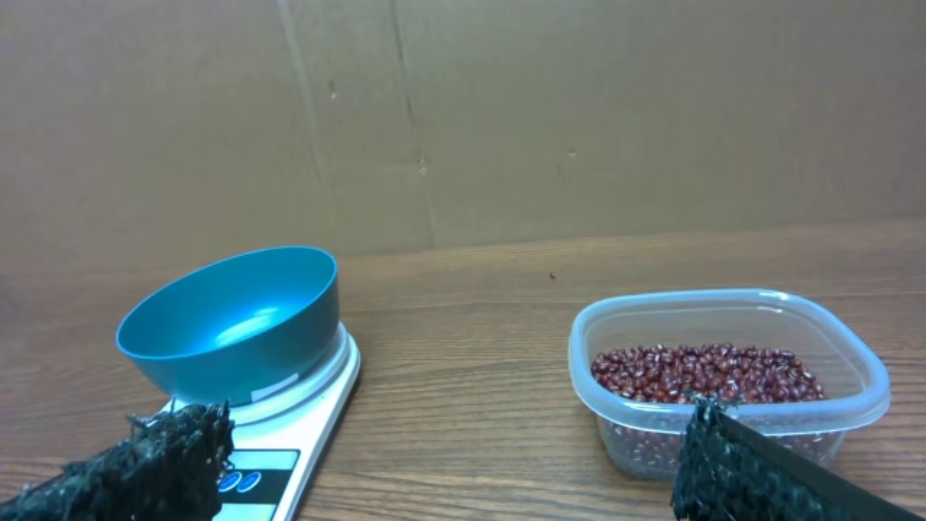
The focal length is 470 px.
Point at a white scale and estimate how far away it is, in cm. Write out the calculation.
Location: (284, 424)
Opposite edges: (240, 405), (326, 444)
Size in pixels = sqrt((326 - 240)^2 + (444 - 405)^2) = 94 px
Real size ≈ 6.9 cm
Depth = focal length * real size / size in pixels = 470 * 6.9 / 94 = 34.5 cm
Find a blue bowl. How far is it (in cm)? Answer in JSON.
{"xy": [246, 345], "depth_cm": 30.8}
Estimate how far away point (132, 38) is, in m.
0.61
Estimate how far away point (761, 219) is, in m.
0.56
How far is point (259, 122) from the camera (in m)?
0.62
